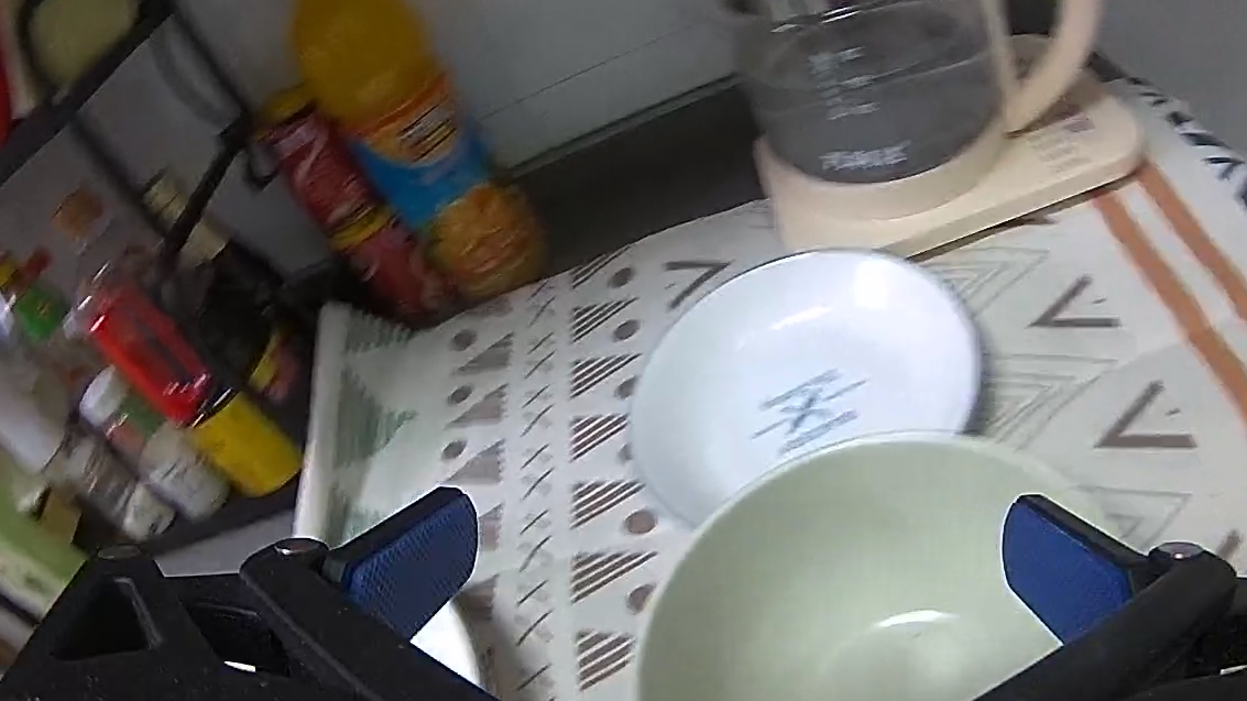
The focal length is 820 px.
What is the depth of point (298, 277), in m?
0.558
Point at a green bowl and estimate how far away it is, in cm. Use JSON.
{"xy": [846, 588], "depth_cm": 27.3}
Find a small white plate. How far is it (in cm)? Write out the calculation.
Pixel: (808, 379)
Opposite edges: (629, 430), (968, 311)
Size in the image = √((968 - 629)² + (430 - 311)²) = 359 px
Physical size ≈ 17.0 cm
Distance from the camera = focal length · physical size / size in the image = 820 · 17.0 / 359 = 38.8 cm
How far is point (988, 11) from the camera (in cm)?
38.2
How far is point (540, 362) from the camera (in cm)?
49.1
